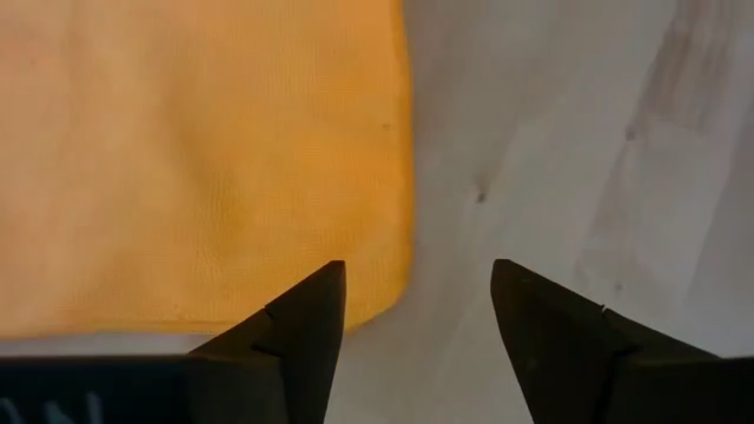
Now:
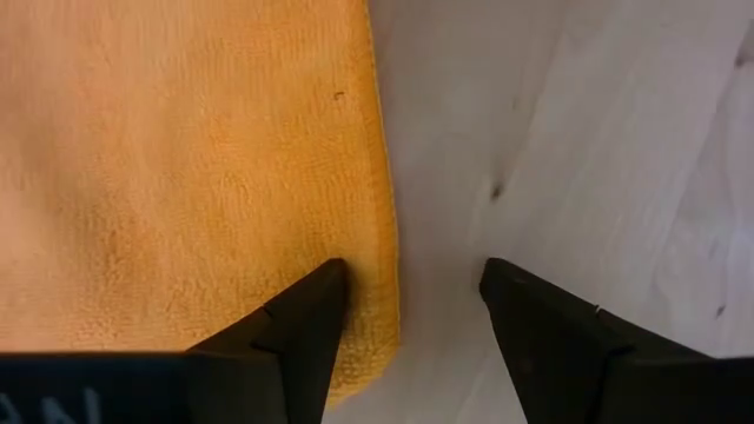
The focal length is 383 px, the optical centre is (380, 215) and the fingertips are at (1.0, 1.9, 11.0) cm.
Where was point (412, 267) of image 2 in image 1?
[420, 243]
